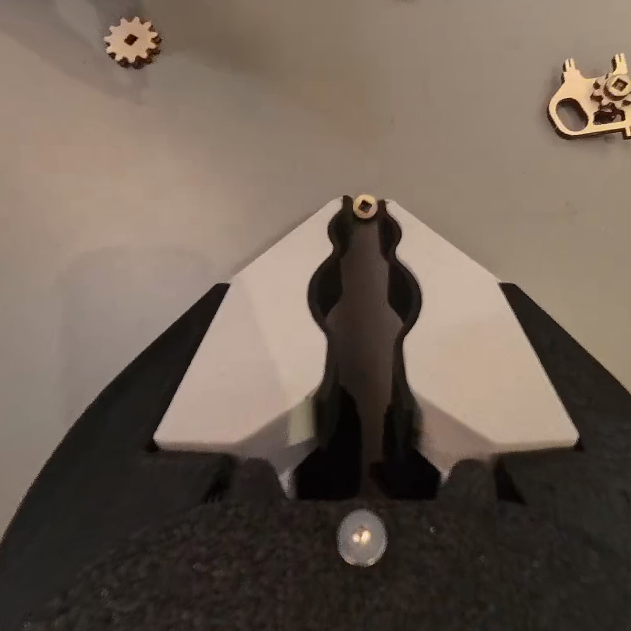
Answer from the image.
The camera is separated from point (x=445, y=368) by 7.5 cm.
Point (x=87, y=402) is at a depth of 15.5 cm.
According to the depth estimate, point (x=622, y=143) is 14.1 cm from the camera.
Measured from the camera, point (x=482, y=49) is 14.8 cm away.
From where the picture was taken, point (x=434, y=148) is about 14.8 cm away.
